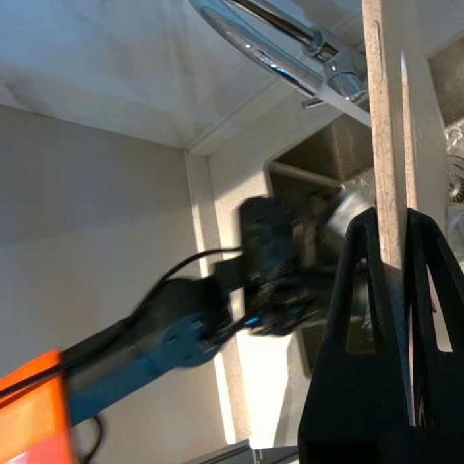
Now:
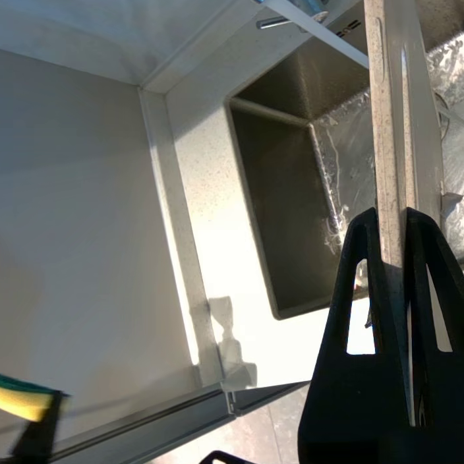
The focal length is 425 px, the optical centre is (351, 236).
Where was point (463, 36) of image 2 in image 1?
out of view
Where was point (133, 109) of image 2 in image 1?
[178, 170]
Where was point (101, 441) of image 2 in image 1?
out of view
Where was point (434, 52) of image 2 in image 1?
[462, 121]
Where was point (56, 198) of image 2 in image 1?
[106, 255]
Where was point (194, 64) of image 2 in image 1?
[237, 130]
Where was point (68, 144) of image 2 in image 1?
[120, 203]
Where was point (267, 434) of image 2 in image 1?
out of view
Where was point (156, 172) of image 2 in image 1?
[197, 230]
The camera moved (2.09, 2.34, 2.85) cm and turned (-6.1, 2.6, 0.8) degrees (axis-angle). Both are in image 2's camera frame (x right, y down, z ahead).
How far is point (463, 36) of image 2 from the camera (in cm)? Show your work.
Match in image 1: out of view, so can't triangulate
Depth by eye ~ 70.9 cm
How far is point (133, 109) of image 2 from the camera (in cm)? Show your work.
Match in image 1: (178, 170)
Lens distortion: small
Without the rotation = (178, 170) rotated by (6.1, -2.6, -0.8) degrees = (150, 124)
Disparity in x = 150 - 133 = 17 px
Pixels from centre = 150 - 351 = -201 px
Depth = (focal length * move right - pixels from centre * move ahead) / disparity = (425 * 2.09 - (-201) * 2.85) / 17 = (888.25 - (-572.85)) / 17 = 1461.1 / 17 = 85.9 cm
